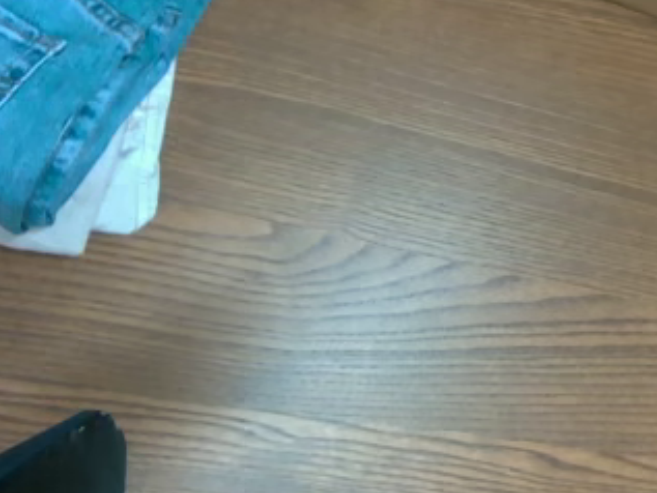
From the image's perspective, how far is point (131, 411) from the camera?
0.442 meters

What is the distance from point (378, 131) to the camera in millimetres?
495

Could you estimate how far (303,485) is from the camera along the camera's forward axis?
453 millimetres

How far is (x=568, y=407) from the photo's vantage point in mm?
493

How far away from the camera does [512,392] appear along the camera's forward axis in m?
0.486

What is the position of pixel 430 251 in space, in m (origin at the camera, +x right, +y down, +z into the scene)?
(0.075, 0.004, 0.489)

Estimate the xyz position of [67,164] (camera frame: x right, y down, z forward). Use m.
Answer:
(-0.128, -0.042, 0.362)

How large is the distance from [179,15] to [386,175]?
0.180 metres

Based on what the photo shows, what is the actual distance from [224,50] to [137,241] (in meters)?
0.144

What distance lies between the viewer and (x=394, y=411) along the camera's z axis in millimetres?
470

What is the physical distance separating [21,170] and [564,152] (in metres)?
0.378

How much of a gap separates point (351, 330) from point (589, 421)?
198 millimetres

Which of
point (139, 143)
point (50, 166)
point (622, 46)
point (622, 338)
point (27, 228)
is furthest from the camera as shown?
point (622, 46)

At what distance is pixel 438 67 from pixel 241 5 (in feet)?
0.495

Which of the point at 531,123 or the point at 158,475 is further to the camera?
the point at 531,123

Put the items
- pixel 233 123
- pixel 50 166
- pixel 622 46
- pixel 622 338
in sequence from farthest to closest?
pixel 622 46, pixel 622 338, pixel 233 123, pixel 50 166

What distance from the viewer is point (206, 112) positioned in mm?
474

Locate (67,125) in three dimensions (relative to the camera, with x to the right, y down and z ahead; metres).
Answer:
(-0.126, -0.060, 0.355)

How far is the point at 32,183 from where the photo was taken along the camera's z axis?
1.162 ft

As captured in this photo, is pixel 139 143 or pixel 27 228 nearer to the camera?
pixel 27 228

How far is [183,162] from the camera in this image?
0.467m

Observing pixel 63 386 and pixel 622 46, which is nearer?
pixel 63 386

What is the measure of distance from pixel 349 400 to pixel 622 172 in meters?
0.289
